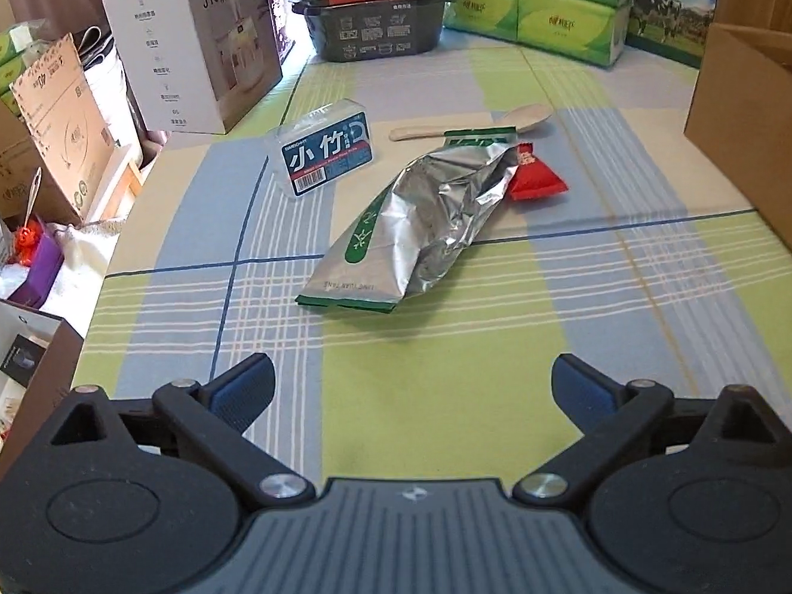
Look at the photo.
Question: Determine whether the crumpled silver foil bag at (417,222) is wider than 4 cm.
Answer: yes

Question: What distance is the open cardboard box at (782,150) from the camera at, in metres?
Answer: 0.268

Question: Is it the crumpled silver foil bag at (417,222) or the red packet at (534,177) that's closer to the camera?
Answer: crumpled silver foil bag

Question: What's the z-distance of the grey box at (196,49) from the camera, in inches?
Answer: 14.2

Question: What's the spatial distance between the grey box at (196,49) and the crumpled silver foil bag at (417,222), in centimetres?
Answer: 28.7

